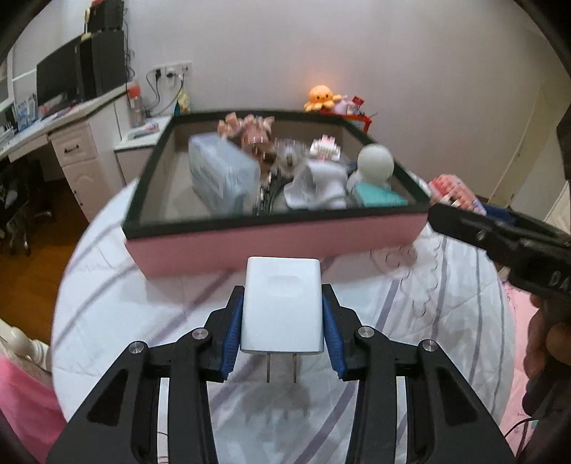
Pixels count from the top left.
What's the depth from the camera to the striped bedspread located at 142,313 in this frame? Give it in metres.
~0.135 metres.
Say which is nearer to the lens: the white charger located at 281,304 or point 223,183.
The white charger located at 281,304.
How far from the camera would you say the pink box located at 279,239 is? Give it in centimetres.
~16.0 centimetres.
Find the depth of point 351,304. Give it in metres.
~0.167 metres.
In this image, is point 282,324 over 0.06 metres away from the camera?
Yes.
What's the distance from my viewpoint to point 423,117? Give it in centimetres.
~125.4 centimetres.
